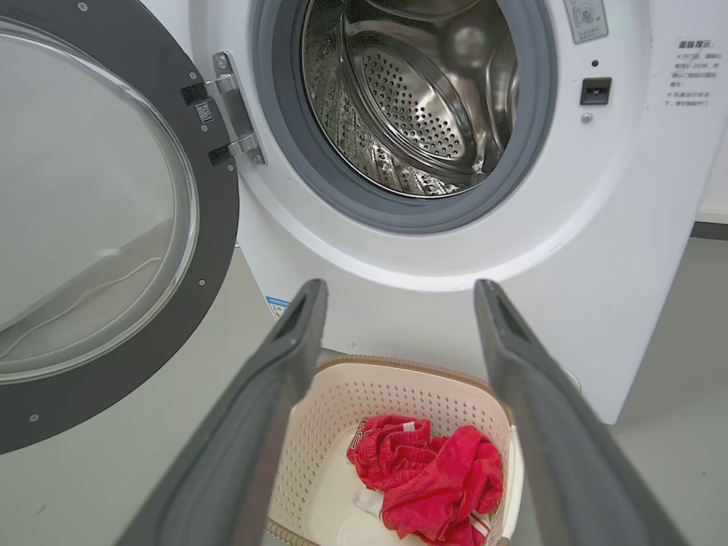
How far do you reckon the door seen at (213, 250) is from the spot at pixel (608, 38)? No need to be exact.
approx 49cm
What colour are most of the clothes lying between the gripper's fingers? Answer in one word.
Red
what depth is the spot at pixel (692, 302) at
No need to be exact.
Its depth is about 69cm.
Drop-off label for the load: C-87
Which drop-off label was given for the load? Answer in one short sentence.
The drop-off label for the load is C-87.
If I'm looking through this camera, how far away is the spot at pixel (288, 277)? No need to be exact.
The depth is 65cm.
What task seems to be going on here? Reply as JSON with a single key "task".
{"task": "doing laundry"}
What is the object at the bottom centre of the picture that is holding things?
It is a cream-coloured basket with small holes in its sides.
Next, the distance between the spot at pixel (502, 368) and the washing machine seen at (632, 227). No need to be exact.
Just about 34cm.
